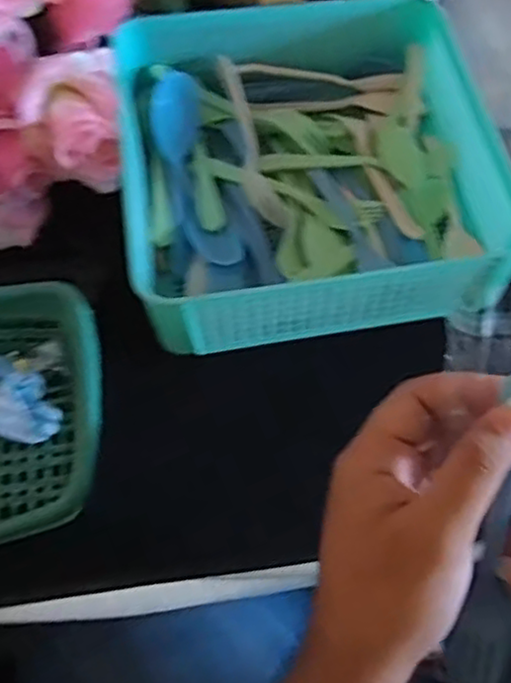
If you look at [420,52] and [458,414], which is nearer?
[458,414]

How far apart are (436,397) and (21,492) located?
260mm

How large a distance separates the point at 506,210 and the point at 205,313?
0.207 metres

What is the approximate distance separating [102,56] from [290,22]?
0.516ft

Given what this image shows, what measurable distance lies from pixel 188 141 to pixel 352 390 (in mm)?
224

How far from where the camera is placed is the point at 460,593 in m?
0.272

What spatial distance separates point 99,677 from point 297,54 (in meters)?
0.463

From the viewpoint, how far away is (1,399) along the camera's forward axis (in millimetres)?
441

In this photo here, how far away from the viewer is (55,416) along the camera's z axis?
44.5 cm

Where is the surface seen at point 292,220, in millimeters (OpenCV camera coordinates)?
(27, -87, 495)

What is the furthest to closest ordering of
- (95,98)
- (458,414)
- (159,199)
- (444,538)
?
(159,199), (95,98), (458,414), (444,538)

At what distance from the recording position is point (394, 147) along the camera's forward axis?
0.516m

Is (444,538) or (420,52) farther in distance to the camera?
(420,52)

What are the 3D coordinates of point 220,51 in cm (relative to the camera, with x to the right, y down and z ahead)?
(-2.6, -22.2, 52.9)

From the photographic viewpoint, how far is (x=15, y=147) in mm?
460

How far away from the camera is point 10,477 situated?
0.431m

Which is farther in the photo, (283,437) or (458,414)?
(283,437)

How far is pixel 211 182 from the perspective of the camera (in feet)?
1.677

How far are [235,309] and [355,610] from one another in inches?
8.14

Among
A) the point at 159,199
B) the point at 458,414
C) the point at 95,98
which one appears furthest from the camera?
the point at 159,199

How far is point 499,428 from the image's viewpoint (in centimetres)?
26.9

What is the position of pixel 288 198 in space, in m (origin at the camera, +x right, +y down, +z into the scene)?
(0.024, -0.104, 0.500)

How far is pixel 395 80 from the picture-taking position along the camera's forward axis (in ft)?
1.796
